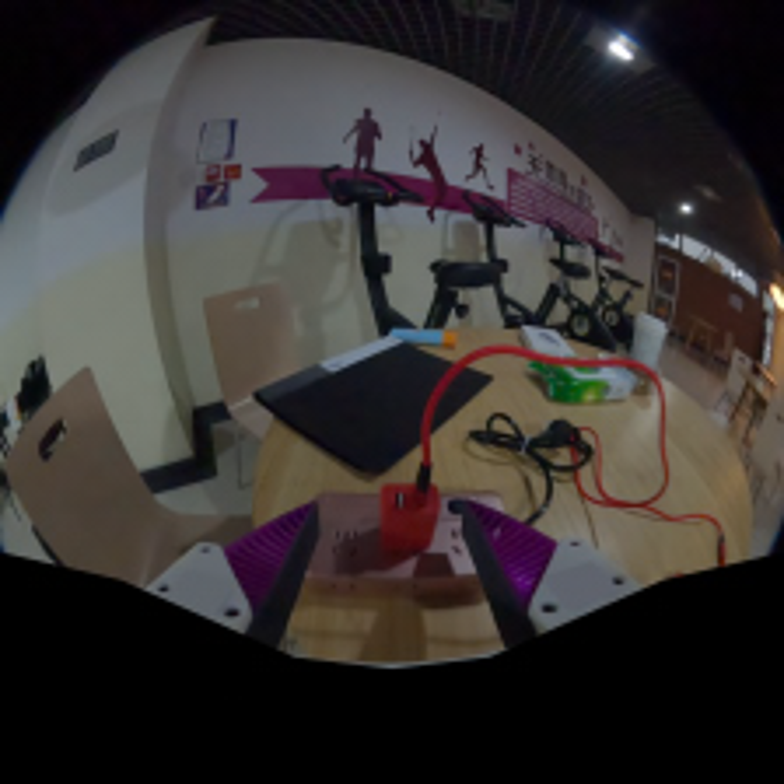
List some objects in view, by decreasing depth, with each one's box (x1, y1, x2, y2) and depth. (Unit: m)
- black exercise bike: [588, 238, 644, 350]; 3.391 m
- black exercise bike: [536, 220, 616, 354]; 2.702 m
- black exercise bike: [322, 164, 500, 336]; 1.258 m
- wooden chair: [203, 284, 298, 486]; 1.105 m
- white box: [522, 326, 578, 357]; 0.647 m
- green tissue pack: [528, 360, 637, 402]; 0.456 m
- black mouse pad: [256, 343, 490, 476]; 0.396 m
- black power cable: [469, 413, 592, 525]; 0.315 m

